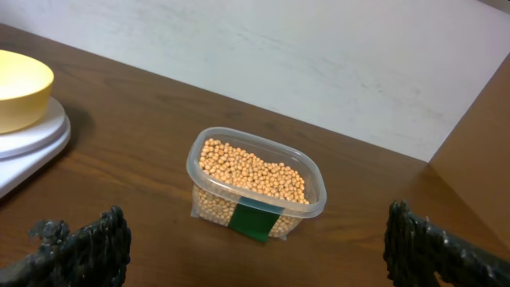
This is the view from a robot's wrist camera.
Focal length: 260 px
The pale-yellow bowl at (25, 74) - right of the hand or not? no
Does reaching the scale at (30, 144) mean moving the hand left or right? That's left.
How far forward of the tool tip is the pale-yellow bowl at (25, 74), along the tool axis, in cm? About 22.9 cm along the axis.
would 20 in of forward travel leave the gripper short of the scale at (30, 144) no
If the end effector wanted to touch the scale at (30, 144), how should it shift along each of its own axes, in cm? Shift 22.6 cm left, 3.9 cm down and 16.1 cm forward.
